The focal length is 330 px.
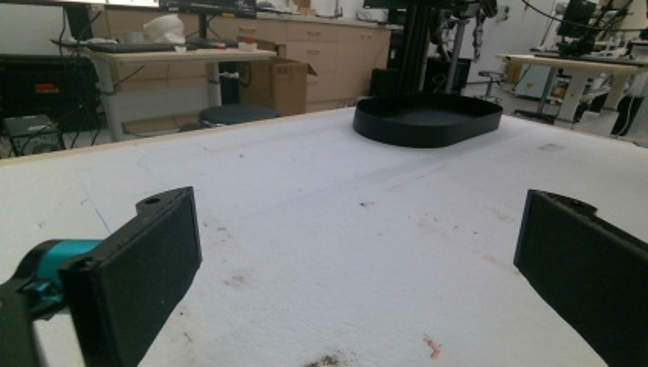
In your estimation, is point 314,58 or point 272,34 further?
point 314,58

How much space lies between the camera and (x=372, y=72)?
11.185 feet

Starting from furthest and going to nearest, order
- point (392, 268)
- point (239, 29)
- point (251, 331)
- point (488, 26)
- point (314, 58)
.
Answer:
1. point (488, 26)
2. point (314, 58)
3. point (239, 29)
4. point (392, 268)
5. point (251, 331)

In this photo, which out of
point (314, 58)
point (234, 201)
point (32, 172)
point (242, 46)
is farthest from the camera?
point (314, 58)

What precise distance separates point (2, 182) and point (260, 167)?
215mm

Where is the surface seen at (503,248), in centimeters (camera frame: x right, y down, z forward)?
(12.8, 4.6, 23.5)

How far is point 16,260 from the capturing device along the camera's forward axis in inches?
7.60

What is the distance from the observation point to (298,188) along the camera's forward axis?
301 mm

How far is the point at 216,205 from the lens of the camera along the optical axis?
0.871ft

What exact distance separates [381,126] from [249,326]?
0.321 meters

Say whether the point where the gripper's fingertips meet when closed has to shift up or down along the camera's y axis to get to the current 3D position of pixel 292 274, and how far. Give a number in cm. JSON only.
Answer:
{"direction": "down", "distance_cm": 4.7}

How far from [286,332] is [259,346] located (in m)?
0.014

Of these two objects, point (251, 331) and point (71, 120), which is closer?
point (251, 331)

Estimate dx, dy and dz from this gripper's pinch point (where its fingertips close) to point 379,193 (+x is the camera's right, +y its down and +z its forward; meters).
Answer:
(0.041, 0.001, 0.189)

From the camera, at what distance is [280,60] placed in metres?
2.380

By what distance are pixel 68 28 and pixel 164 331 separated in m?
1.831

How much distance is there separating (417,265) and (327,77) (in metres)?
3.150

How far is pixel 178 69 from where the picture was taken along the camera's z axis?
6.902 feet

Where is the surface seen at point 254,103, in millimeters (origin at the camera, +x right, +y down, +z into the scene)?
(-521, -601, 2480)

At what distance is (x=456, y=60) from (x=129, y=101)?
2.920 metres

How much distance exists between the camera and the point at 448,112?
24.65 inches

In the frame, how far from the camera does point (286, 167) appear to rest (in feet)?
1.124

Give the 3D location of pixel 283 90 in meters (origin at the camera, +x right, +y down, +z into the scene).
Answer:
(-0.286, -0.651, 2.331)

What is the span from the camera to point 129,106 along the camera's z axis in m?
1.752

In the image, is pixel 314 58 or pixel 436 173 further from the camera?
pixel 314 58

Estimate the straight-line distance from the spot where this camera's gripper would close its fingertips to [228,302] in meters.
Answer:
0.102

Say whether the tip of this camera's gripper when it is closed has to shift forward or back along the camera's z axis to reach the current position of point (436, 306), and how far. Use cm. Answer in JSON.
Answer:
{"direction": "forward", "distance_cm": 6.8}
